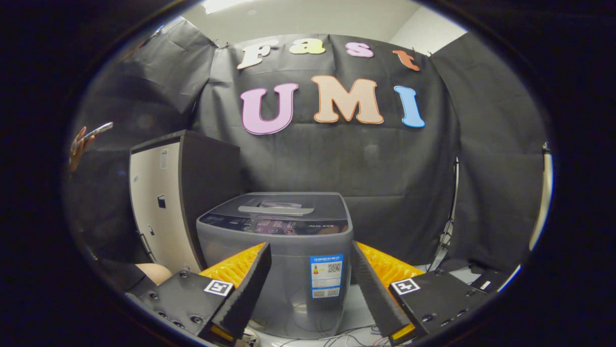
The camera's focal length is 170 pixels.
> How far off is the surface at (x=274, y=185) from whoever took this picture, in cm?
That's 74.5 cm.
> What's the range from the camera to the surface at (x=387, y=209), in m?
About 0.714 m from the camera.
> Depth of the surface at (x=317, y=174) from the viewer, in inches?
About 28.8 in from the camera.
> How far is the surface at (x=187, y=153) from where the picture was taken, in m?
The surface at (x=187, y=153) sits about 0.327 m away.
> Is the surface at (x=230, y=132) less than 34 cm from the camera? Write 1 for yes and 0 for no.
0
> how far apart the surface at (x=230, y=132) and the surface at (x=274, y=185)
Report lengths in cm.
About 39.0 cm, straight-line.
